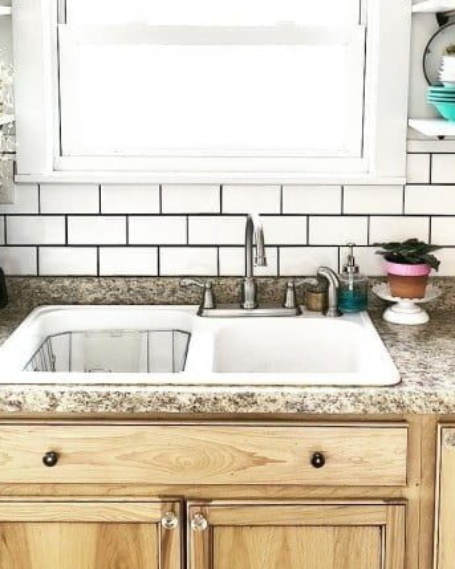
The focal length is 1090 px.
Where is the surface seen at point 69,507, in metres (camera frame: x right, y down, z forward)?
(-0.32, 0.46, 2.26)

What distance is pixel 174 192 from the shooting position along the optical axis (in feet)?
9.30

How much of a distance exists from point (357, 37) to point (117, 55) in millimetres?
625

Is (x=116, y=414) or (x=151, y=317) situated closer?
(x=116, y=414)

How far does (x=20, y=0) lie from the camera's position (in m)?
2.69

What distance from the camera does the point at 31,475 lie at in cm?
225

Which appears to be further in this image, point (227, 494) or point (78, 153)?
point (78, 153)

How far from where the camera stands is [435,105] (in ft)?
8.48

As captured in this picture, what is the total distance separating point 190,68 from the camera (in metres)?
2.82

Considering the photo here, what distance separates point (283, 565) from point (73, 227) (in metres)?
1.06

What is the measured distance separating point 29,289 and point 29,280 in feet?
0.08

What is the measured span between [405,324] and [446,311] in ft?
0.66

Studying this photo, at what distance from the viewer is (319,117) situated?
112 inches

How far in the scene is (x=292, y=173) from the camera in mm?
2816

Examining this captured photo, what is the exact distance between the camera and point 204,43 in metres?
2.78

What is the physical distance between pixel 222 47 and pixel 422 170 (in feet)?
2.00

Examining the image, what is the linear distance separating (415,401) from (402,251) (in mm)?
608

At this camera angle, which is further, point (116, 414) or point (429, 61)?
point (429, 61)

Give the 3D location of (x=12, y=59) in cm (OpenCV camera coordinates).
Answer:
(-55, -57, 274)

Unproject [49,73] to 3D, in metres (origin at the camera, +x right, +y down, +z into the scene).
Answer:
(-0.46, -0.54, 2.77)

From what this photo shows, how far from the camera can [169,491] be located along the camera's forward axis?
226 cm
